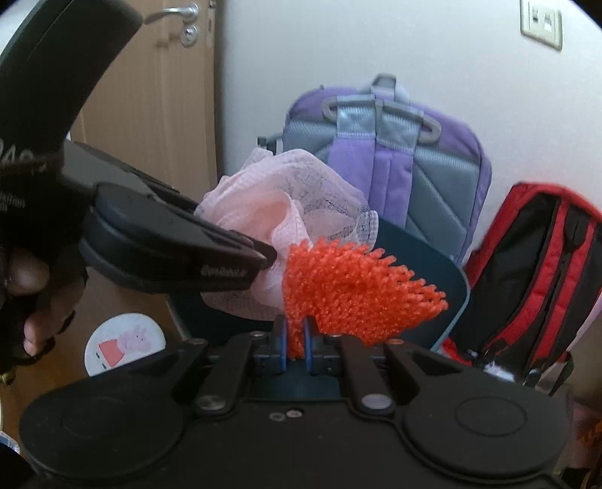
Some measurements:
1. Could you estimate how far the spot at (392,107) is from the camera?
29 centimeters
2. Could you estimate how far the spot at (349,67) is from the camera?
47 centimeters
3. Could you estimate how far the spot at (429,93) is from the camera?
41 centimeters
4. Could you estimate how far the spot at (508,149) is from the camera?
37 centimeters
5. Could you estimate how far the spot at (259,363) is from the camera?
9 centimeters
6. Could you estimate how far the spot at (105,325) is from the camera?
73 centimeters
